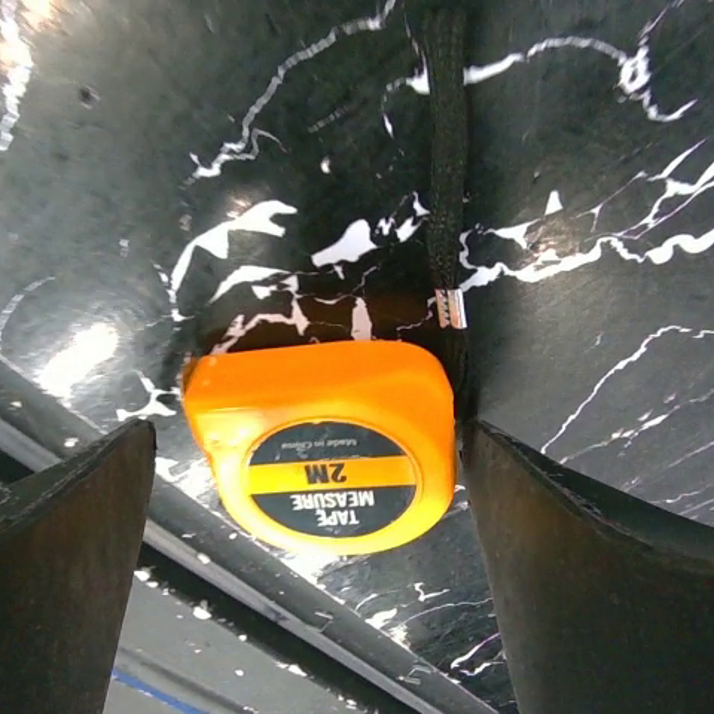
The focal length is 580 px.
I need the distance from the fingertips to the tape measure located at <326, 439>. Roughly 20 mm.
